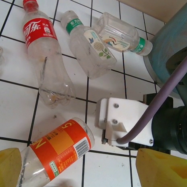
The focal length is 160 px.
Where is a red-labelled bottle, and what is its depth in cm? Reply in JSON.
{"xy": [43, 45], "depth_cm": 27.9}
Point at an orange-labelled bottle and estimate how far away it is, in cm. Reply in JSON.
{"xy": [59, 150], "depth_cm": 21.6}
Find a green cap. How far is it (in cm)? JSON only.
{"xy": [140, 45], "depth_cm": 41.7}
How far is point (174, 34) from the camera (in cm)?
36.9
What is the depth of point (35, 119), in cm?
28.1
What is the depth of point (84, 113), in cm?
32.1
